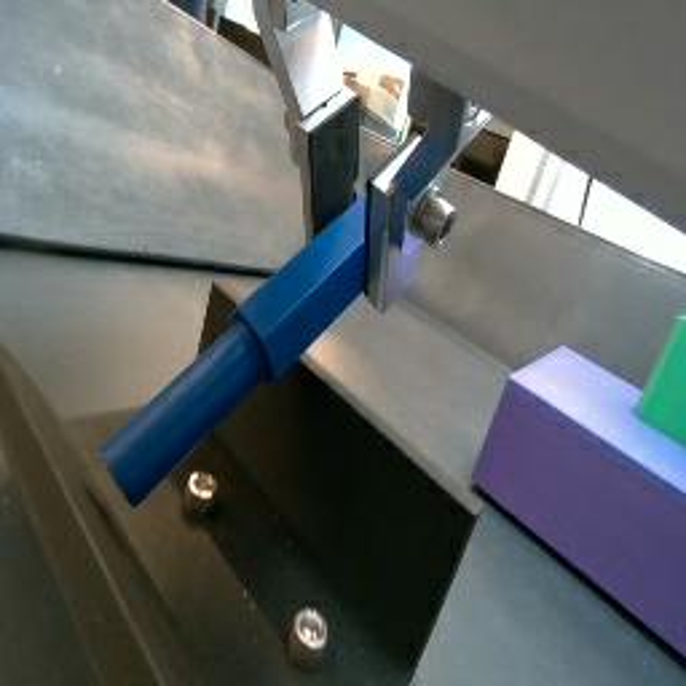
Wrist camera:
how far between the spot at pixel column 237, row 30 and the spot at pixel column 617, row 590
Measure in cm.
315.6 centimeters
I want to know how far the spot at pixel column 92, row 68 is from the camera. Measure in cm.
31.0 centimeters
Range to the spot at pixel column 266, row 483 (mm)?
153 millimeters
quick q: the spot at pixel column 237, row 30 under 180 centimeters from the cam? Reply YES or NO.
NO
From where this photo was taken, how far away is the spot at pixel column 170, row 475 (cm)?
14.2 centimeters
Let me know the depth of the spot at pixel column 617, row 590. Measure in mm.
195 millimeters
